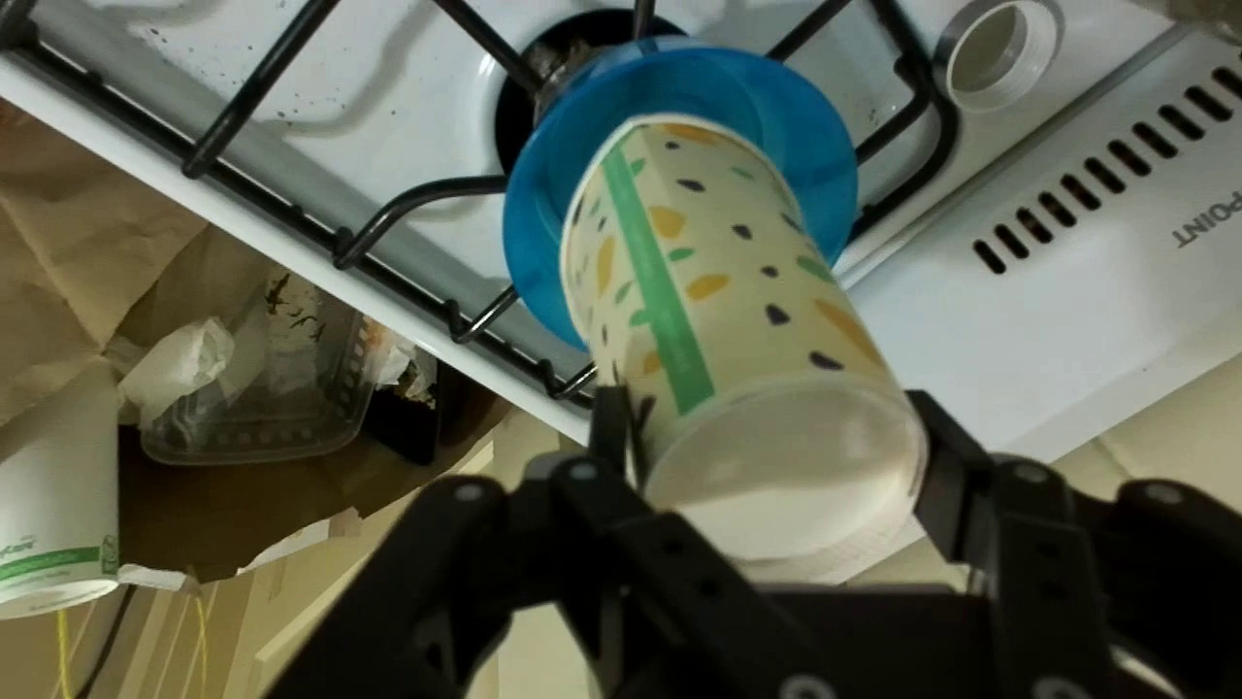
At its longest, the cup at (713, 316) measures roughly thirteen centimetres.
The distance between the lens and the burner at (593, 30) is twenty-nine centimetres.
Between the cup at (713, 316) and the blue bowl, the nearer to the camera turns out to be the cup.
A grasp on the cup at (713, 316) requires a jaw opening of about six centimetres.
